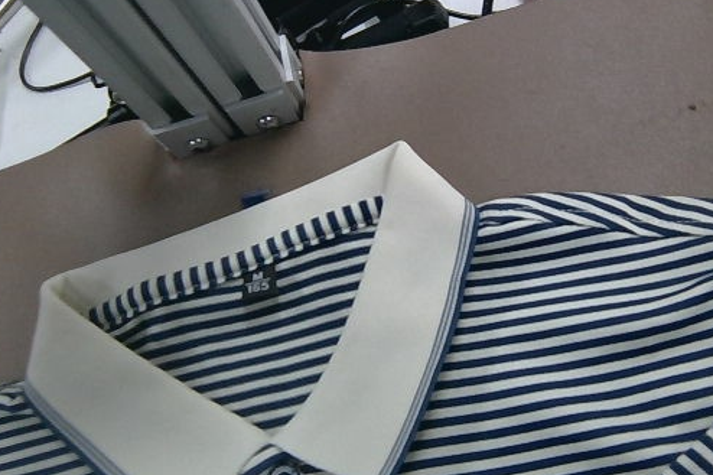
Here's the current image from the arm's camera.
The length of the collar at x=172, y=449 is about 156 millimetres.
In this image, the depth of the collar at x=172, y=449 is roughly 240 millimetres.
